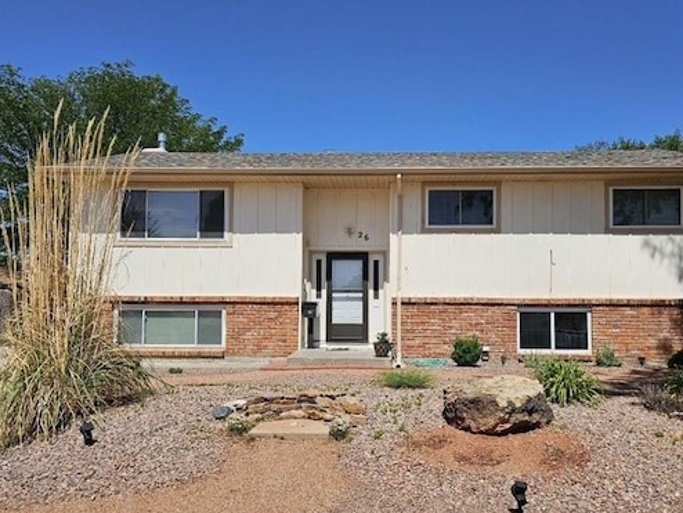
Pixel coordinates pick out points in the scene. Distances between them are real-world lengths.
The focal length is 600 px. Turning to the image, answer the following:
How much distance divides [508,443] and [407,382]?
2561 mm

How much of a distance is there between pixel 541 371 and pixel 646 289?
5923mm

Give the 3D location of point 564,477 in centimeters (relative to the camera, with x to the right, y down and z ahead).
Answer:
(166, 165, 434)

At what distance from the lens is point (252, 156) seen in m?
13.5

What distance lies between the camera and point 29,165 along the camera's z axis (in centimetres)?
597

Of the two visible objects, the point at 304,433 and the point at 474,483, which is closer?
the point at 474,483

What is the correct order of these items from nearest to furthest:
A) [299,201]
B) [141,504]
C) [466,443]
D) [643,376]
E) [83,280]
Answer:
1. [141,504]
2. [466,443]
3. [83,280]
4. [643,376]
5. [299,201]

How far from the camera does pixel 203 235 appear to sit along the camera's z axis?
12.1 metres

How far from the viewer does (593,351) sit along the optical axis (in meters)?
11.3

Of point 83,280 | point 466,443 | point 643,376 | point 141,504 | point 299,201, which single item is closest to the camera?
point 141,504

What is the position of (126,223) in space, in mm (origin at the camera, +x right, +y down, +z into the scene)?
(-4308, -655, 12163)

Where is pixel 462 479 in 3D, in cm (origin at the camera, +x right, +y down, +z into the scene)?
(90, 165, 434)

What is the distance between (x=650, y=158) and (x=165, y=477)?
37.0 feet

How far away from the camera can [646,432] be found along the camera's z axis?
205 inches

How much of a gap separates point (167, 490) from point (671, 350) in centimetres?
1012

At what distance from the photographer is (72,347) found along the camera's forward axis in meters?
5.68

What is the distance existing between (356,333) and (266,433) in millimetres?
7361

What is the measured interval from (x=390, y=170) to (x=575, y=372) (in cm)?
605

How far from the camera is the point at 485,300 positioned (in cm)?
1152

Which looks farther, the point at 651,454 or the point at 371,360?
the point at 371,360

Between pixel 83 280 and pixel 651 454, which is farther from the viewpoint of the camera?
pixel 83 280

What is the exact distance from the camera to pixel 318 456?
489 cm

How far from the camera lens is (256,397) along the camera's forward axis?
6.40 m
